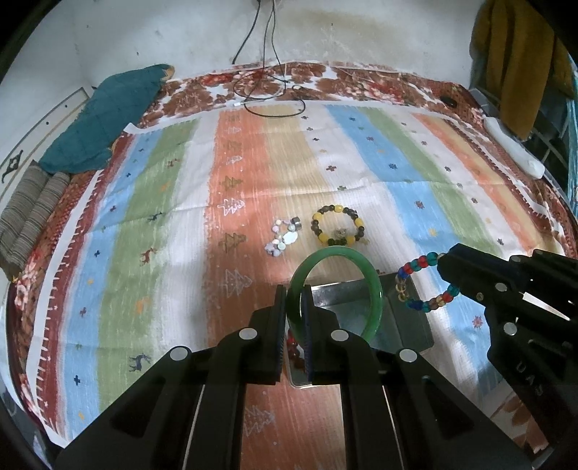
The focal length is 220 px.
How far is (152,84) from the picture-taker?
1.998 ft

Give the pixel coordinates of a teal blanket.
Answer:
(108,116)

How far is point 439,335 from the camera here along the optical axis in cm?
22.4

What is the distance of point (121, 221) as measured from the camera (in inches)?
13.06

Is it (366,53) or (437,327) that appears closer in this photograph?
(437,327)

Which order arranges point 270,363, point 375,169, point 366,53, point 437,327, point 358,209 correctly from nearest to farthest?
point 270,363
point 437,327
point 358,209
point 375,169
point 366,53

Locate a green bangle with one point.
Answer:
(372, 286)

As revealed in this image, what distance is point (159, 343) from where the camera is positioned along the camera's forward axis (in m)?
0.215

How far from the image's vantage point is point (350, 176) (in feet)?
1.312

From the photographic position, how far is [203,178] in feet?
1.278

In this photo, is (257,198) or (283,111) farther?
(283,111)

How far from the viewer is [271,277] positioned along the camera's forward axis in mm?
280

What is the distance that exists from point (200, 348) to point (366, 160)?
44.9 cm

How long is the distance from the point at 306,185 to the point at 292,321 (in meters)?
0.303

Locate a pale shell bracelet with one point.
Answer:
(284,237)

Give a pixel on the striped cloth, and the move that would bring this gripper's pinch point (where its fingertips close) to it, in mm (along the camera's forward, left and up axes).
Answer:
(163, 203), offset (225, 238, 100)

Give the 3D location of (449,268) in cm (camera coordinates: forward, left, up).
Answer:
(10.9, -9.4, -1.8)

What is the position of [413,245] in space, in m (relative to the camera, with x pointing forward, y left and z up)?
(0.311, -0.189, -0.011)

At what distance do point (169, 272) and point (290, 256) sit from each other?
17.3 centimetres

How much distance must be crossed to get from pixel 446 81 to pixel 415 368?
4.549 ft

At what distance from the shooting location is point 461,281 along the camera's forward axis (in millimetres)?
99

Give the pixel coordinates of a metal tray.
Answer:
(408, 311)

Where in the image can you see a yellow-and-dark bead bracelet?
[340,225]
